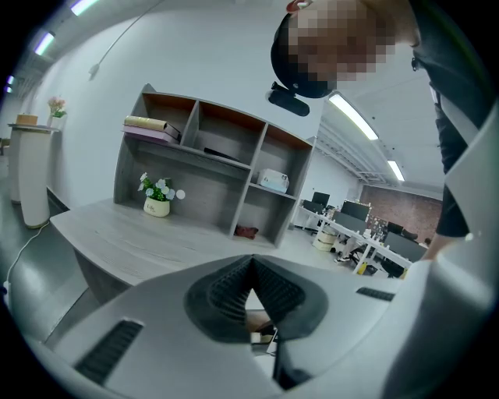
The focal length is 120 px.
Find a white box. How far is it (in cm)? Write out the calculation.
Position in the image: (273, 180)
Edges: (270, 189), (276, 170)
Size in the image = √((276 − 270)² + (189 − 170)²) = 20 px
Physical size ≈ 9.5 cm
Depth = focal length × physical size ÷ size in the image = 120 × 9.5 ÷ 20 = 57.0 cm
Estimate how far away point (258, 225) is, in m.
0.649
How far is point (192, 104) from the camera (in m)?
0.392
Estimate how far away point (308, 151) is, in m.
0.518
